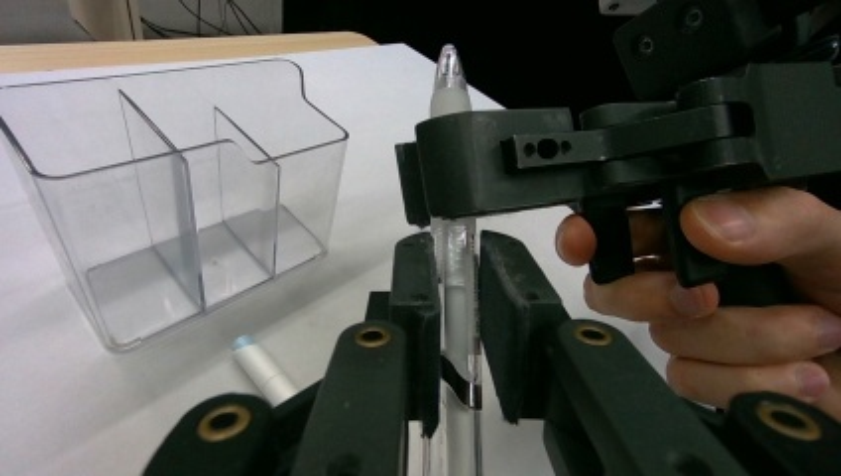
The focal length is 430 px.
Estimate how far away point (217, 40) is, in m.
0.513
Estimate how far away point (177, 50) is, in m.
0.468
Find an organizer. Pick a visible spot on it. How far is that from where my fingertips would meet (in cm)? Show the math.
Where the fingertips would meet: at (457, 266), depth ~ 11.4 cm
Organizer: at (179, 161), depth ~ 15.9 cm
Ahead = object depth - fingertip depth = 15.9 - 11.4 = 4.5 cm
Right of the fingertips ~ -9.9 cm
Down from the fingertips ~ -3.6 cm
Distance = sqrt(ahead**2 + right**2 + down**2) = sqrt(4.5**2 + (-9.9)**2 + (-3.6)**2) = 11.5 cm
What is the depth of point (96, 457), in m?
0.169
